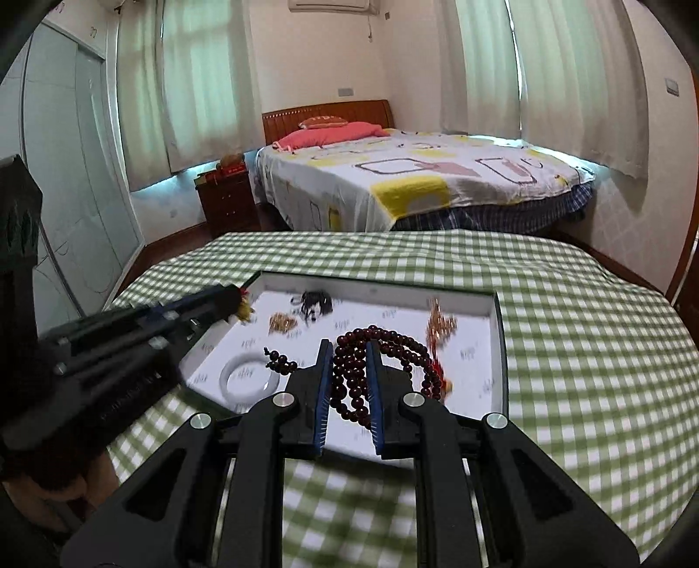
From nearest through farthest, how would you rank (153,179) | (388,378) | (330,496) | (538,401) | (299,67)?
(388,378)
(330,496)
(538,401)
(153,179)
(299,67)

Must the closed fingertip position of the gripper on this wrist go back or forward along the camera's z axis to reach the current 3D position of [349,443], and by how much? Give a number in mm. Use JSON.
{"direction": "forward", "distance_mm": 70}

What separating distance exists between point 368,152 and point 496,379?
3.850 ft

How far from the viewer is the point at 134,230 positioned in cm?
193.7

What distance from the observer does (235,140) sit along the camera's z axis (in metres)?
2.02

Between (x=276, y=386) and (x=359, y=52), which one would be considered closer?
(x=276, y=386)

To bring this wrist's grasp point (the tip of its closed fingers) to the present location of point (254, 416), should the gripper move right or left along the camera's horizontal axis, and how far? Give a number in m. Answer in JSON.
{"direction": "left", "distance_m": 0.029}

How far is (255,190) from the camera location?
2266 millimetres

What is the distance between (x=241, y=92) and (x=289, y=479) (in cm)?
262.4

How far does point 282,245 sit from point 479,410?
18.12 inches

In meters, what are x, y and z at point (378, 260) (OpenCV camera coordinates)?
(0.046, -0.034, 0.430)

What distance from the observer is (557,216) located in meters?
0.97

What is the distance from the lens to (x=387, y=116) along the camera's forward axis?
2534mm

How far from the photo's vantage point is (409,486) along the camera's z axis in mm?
160

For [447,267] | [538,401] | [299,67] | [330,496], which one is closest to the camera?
[330,496]

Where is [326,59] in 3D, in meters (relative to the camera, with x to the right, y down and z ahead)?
(-0.243, -2.255, 2.033)

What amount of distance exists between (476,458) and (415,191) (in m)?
0.63

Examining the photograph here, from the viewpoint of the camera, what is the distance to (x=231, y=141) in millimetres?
2008

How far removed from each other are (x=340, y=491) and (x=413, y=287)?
0.782 feet

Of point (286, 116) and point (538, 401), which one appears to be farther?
point (286, 116)

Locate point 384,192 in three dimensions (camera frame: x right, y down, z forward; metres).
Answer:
(0.078, -0.203, 0.592)

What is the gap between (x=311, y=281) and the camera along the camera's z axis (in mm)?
365

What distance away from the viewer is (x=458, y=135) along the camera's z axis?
1.83 metres

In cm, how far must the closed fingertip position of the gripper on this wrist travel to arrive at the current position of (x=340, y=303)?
22.8

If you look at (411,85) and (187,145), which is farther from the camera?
(411,85)

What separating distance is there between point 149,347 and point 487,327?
315mm

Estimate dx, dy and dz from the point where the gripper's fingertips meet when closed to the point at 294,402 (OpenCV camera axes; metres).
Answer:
(-0.018, 0.001, -0.053)
